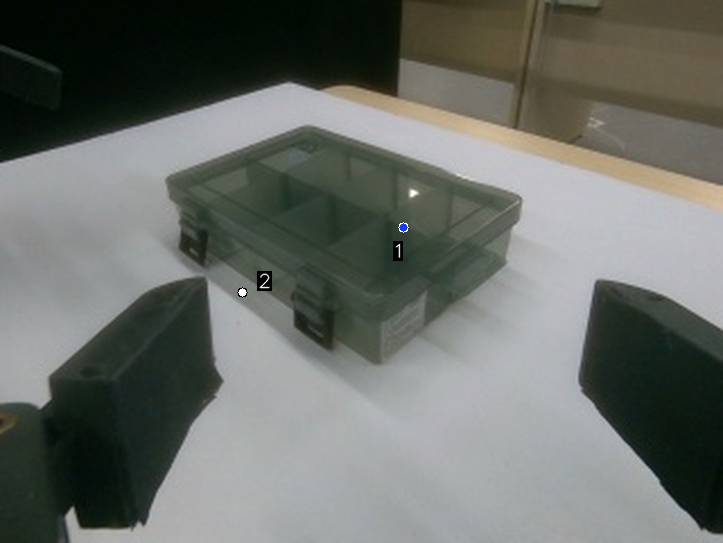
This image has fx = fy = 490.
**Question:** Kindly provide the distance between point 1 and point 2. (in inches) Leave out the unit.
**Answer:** 4.2

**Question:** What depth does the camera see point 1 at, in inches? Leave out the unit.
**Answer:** 11.1

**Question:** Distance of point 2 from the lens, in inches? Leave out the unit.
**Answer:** 11.9

